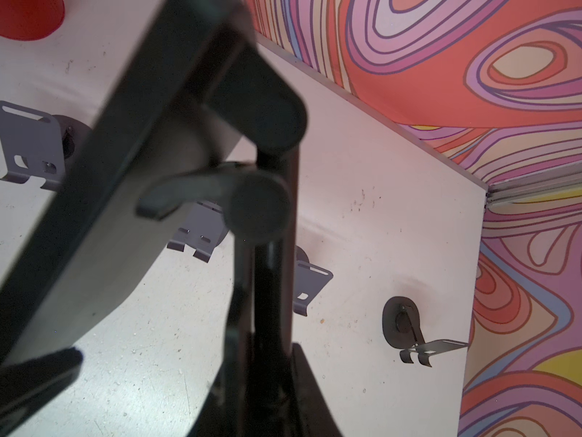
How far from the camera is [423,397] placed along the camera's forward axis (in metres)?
0.452

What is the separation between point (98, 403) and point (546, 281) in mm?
740

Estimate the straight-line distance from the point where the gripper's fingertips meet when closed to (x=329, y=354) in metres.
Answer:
0.346

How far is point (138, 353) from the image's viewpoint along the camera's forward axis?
0.978 feet

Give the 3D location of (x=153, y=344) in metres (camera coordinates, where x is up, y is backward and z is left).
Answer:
(-0.155, -0.306, 0.182)

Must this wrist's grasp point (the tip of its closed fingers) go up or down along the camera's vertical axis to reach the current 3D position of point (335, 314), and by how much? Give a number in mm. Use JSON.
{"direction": "down", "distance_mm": 97}

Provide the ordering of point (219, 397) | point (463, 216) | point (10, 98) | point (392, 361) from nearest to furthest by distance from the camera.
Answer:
1. point (219, 397)
2. point (10, 98)
3. point (392, 361)
4. point (463, 216)

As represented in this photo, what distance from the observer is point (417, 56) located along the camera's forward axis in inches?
17.20

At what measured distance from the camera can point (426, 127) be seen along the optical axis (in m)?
0.551

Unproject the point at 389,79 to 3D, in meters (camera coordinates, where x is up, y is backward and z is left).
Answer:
(0.246, -0.486, -0.183)

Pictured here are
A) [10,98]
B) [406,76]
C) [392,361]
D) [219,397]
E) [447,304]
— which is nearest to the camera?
[219,397]

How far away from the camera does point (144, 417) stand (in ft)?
0.956

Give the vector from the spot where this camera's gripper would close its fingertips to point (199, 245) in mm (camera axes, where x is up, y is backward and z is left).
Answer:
(17, -222, 115)

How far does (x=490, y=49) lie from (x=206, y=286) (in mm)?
536

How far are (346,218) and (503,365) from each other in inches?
15.38

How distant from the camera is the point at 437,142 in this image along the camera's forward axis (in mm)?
574

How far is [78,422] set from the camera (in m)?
0.264

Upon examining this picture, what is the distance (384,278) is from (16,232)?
21.53 inches

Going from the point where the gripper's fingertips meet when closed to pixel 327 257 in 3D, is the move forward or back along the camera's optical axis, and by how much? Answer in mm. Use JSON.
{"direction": "forward", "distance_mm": 330}

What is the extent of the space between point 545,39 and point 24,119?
66.0cm

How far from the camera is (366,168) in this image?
0.486m

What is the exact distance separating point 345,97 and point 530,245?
18.29 inches

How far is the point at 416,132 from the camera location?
1.858 feet

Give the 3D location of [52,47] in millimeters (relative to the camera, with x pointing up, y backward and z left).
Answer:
(227, -313, 339)

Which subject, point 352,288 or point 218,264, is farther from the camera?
point 352,288

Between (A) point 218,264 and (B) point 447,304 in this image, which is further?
(B) point 447,304

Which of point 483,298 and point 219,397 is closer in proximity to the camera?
point 219,397
